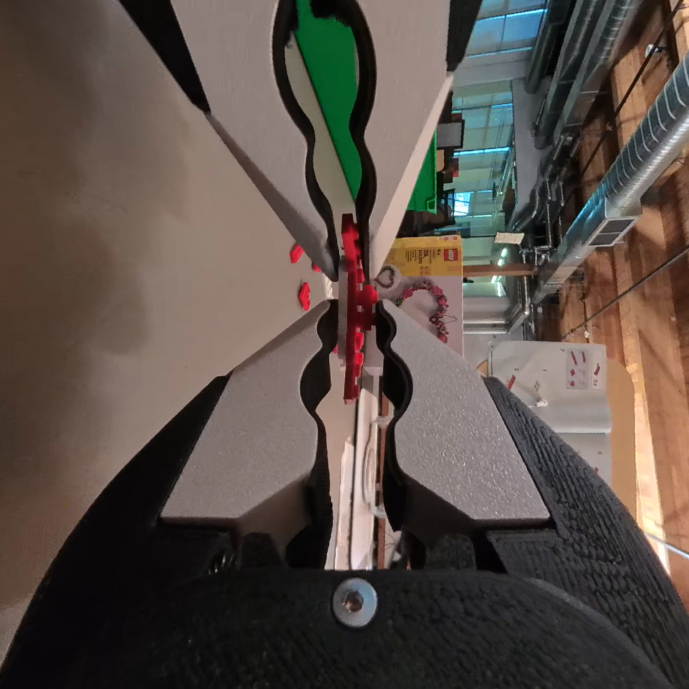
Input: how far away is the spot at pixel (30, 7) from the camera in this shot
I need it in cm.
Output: It's roughly 10.3 cm from the lens.
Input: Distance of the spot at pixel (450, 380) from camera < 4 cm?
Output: no
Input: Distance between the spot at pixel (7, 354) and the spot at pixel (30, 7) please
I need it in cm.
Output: Close to 9.2 cm.
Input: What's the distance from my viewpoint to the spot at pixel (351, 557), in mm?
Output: That's 466 mm.
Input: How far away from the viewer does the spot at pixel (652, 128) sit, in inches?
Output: The spot at pixel (652, 128) sits about 116.5 in away.
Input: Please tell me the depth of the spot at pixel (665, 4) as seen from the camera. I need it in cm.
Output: It's about 402.3 cm away.
